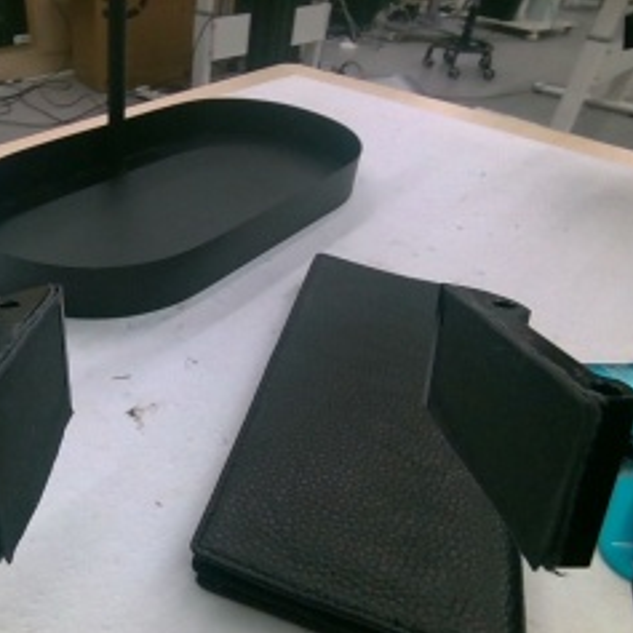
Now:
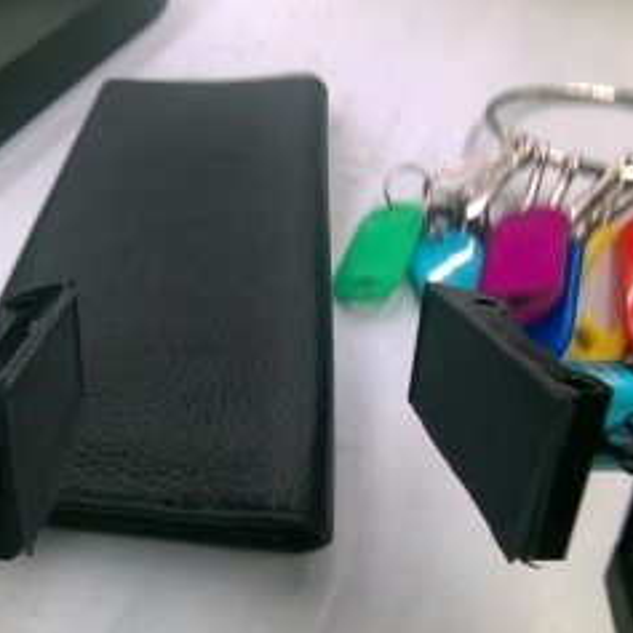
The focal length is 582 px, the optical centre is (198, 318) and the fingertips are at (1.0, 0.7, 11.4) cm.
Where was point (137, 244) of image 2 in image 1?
[358, 402]
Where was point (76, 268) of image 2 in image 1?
[306, 409]
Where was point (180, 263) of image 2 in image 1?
[393, 427]
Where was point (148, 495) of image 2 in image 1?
[378, 612]
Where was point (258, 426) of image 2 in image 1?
[468, 578]
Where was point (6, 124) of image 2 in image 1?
[227, 265]
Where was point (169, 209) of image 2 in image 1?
[379, 379]
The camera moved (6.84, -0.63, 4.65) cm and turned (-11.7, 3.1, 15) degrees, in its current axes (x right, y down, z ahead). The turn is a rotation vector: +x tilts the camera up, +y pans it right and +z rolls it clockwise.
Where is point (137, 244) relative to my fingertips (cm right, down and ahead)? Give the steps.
Same point in image 1: (358, 402)
Lens distortion: small
With the camera's turn undone = (358, 402) rotated by (11.7, -3.1, -15) degrees = (325, 244)
Shift in x = 325 - 137 = 188 px
Pixels from centre = 325 - 198 = 127 px
Depth = (focal length * move right - pixels from centre * move ahead) / shift = (582 * 6.84 - 127 * 4.65) / 188 = (3980.88 - 590.55) / 188 = 3390.33 / 188 = 18.0 cm
Right of the camera = (x - centre x) * depth / focal length = (137 - 198) * 18.0 / 582 = -1.9 cm
Down from the camera = (y - centre y) * depth / focal length = (244 - 318) * 18.0 / 582 = -2.3 cm
Offset = (right, down, depth) - fingertips = (-1.9, -2.3, 18.0) - (1.0, 0.7, 11.4) = (-2.9, -3.0, 6.6) cm
Is that point where the fingertips would close? no
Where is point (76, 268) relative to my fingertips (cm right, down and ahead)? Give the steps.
Same point in image 1: (306, 409)
Lens distortion: small
With the camera's turn undone = (306, 409) rotated by (11.7, -3.1, -15) degrees = (278, 264)
Shift in x = 278 - 76 = 202 px
Pixels from centre = 278 - 198 = 80 px
Depth = (focal length * move right - pixels from centre * move ahead) / shift = (582 * 6.84 - 80 * 4.65) / 202 = (3980.88 - 372) / 202 = 3608.88 / 202 = 17.9 cm
Right of the camera = (x - centre x) * depth / focal length = (76 - 198) * 17.9 / 582 = -3.8 cm
Down from the camera = (y - centre y) * depth / focal length = (268 - 318) * 17.9 / 582 = -1.5 cm
Offset = (right, down, depth) - fingertips = (-3.8, -1.5, 17.9) - (1.0, 0.7, 11.4) = (-4.8, -2.2, 6.5) cm
Is that point where the fingertips would close? no
